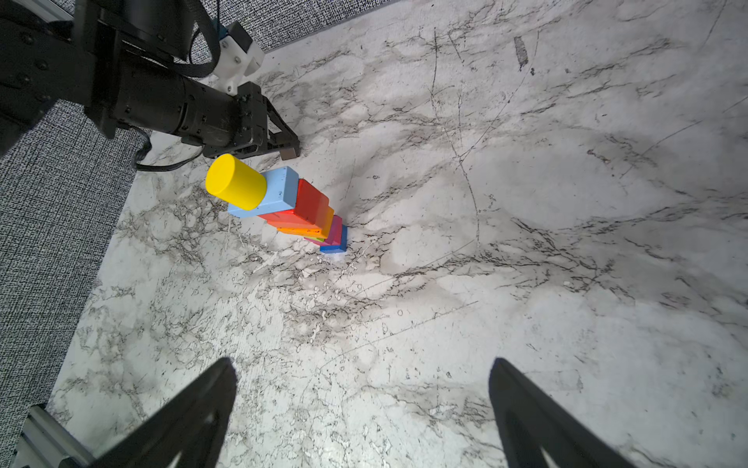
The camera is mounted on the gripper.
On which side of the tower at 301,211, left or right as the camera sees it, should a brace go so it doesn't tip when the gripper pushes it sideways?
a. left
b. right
a

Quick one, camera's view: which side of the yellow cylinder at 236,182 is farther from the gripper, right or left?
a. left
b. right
a

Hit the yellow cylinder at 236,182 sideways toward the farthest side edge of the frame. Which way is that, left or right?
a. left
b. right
b

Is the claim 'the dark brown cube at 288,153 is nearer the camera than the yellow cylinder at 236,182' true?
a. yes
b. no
b

